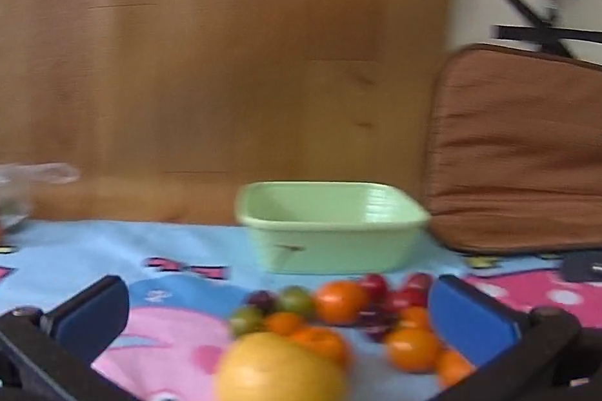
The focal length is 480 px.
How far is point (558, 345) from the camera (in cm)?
7.7
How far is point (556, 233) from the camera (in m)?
0.491
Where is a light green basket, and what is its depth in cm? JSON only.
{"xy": [330, 225], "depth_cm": 40.0}
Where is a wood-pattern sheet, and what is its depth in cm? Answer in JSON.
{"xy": [177, 9], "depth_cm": 53.1}
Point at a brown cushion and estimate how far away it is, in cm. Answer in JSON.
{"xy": [532, 151], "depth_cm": 58.6}
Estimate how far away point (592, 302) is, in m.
0.346
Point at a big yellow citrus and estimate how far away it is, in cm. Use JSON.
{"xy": [282, 374], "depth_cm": 20.5}
